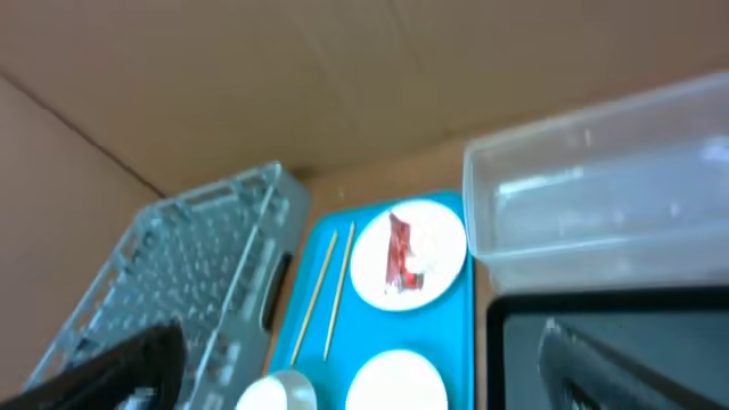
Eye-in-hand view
Q: Is it more than 40 inches from the camera to the spot at (398, 341)?
1: Yes
2: No
A: 2: No
Q: Which sits further from the lens, the spot at (696, 206) or the spot at (357, 318)?
1: the spot at (696, 206)
2: the spot at (357, 318)
A: 2: the spot at (357, 318)
Q: Which of these is closer to the viewer: the spot at (305, 50) or the spot at (346, 211)?
1: the spot at (346, 211)
2: the spot at (305, 50)
A: 2: the spot at (305, 50)
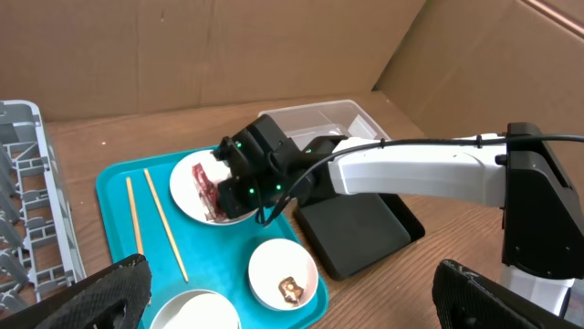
Q: Is it more than 11 inches from the camera to the spot at (344, 174)?
1: No
2: Yes
A: 2: Yes
Q: Which sits further from the lens, the spot at (36, 46) or the spot at (258, 54)?
1: the spot at (36, 46)
2: the spot at (258, 54)
A: 2: the spot at (258, 54)
Q: Which of these is closer to the viewer: the spot at (509, 316) or the spot at (245, 314)?
1: the spot at (245, 314)
2: the spot at (509, 316)
A: 2: the spot at (509, 316)
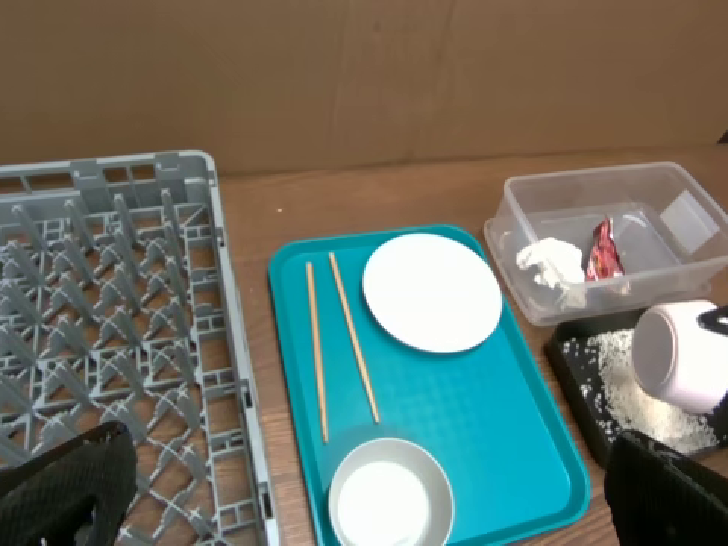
Q: Is it more than 50 inches from the camera to the spot at (8, 357)?
1: Yes
2: No
A: 2: No
Q: Which sits further from the lens, the spot at (596, 323) or the spot at (332, 164)?
1: the spot at (332, 164)
2: the spot at (596, 323)
A: 1: the spot at (332, 164)
Q: Which of these is closer to the viewer: the spot at (587, 62) or the spot at (260, 475)?
1: the spot at (587, 62)
2: the spot at (260, 475)
A: 2: the spot at (260, 475)
